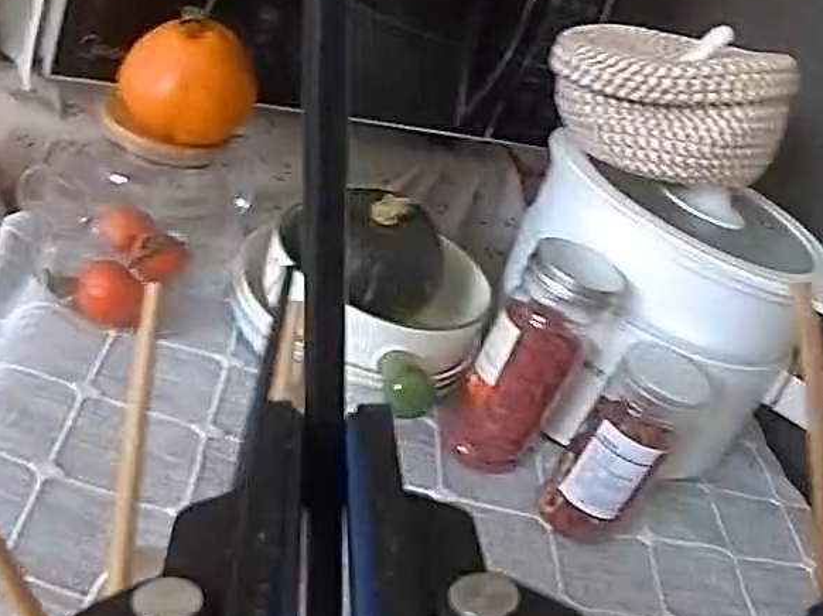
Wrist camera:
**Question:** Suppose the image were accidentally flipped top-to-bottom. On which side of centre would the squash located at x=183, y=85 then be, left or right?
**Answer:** Left.

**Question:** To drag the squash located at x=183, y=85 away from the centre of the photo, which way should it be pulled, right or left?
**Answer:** Left.

